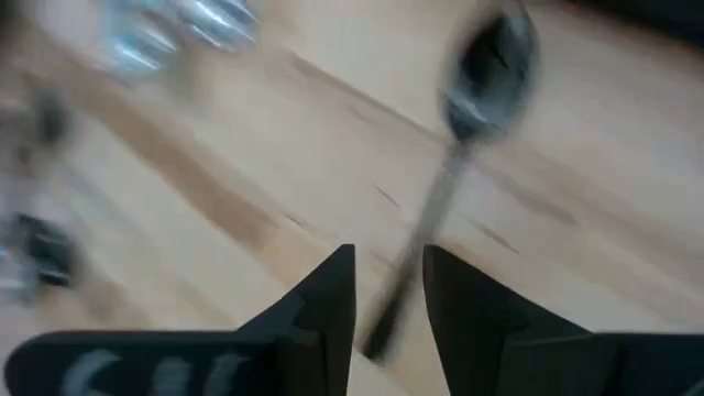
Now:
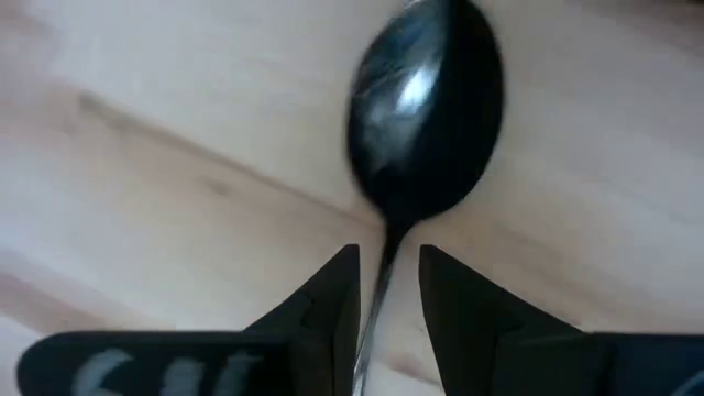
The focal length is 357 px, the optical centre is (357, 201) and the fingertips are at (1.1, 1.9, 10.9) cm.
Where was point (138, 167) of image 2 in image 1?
[312, 102]
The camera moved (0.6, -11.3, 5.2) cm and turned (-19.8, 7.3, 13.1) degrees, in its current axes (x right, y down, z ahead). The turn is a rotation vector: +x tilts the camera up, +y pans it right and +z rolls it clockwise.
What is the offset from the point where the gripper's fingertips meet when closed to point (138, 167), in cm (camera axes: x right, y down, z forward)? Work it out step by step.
Same point in image 1: (312, 102)
Lens distortion: small
Without the rotation = (312, 102) rotated by (19.8, -7.3, -13.1) degrees = (210, -34)
Disparity in y = -34 − 167 = -201 px
Pixels from centre = -34 − 201 = -235 px
Depth = (focal length × move down − pixels from centre × move ahead) ÷ disparity = (357 × (-11.3) − (-235) × 5.2) ÷ (-201) = (-4034.1 − (-1222)) ÷ (-201) = -2812.1 ÷ (-201) = 14.0 cm
Right of the camera = (x − centre x) × depth ÷ focal length = (138 − 357) × 14.0 ÷ 357 = -8.6 cm
Down from the camera = (y − centre y) × depth ÷ focal length = (167 − 201) × 14.0 ÷ 357 = -1.3 cm
Offset = (right, down, depth) − fingertips = (-8.6, -1.3, 14.0) − (1.1, 1.9, 10.9) = (-9.7, -3.2, 3.1) cm
Between the fingers? no
